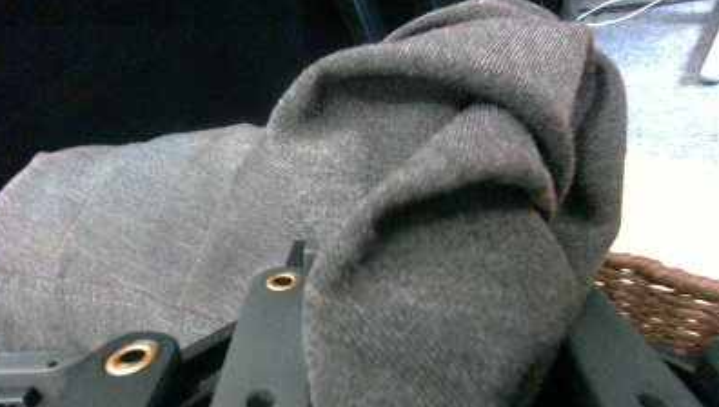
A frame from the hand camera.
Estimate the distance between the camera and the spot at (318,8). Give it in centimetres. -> 123.9 cm.
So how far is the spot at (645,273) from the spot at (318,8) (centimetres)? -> 125.7 cm.
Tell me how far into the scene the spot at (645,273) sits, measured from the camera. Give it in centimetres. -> 19.8 cm.
